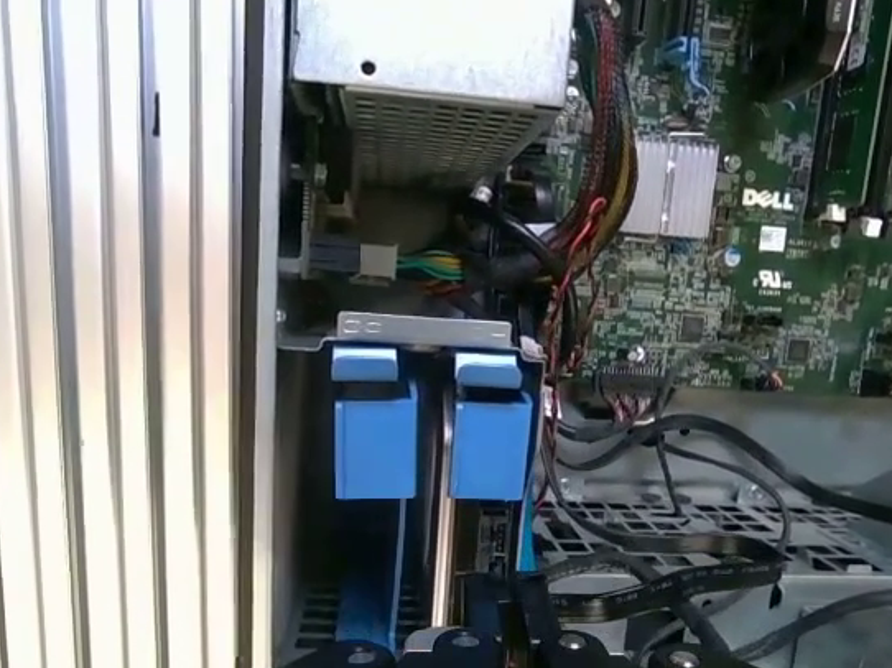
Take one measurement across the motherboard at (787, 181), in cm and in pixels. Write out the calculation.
Real span ≈ 14.9 cm
Edge pixels: (778, 382), (794, 55)
Apparent span = √((794 − 778)² + (382 − 55)²) = 327 px
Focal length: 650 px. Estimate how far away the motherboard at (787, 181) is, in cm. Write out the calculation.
Depth = focal length × real span / apparent span = 650 × 14.9 / 327 = 29.6 cm
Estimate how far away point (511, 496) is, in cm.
17.3
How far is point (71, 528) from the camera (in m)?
0.311
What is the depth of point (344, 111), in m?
0.162
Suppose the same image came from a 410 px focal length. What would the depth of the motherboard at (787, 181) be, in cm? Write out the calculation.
Depth = focal length × real span / apparent span = 410 × 14.9 / 327 = 18.7 cm
